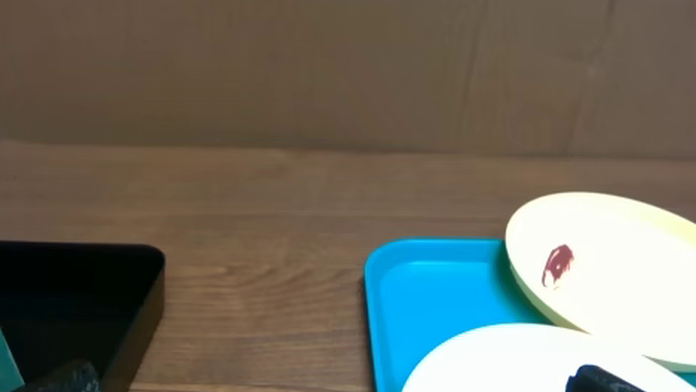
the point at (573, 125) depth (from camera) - 61 cm
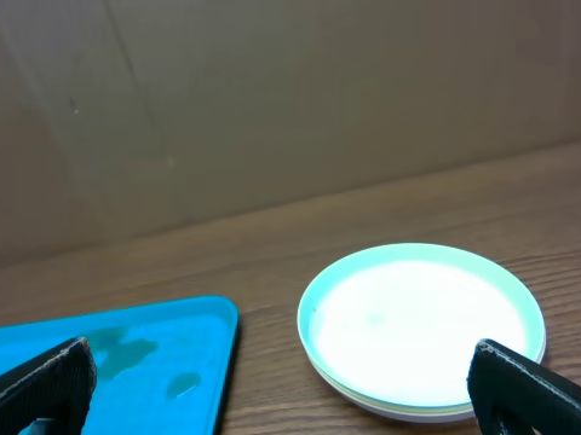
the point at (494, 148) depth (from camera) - 60 cm
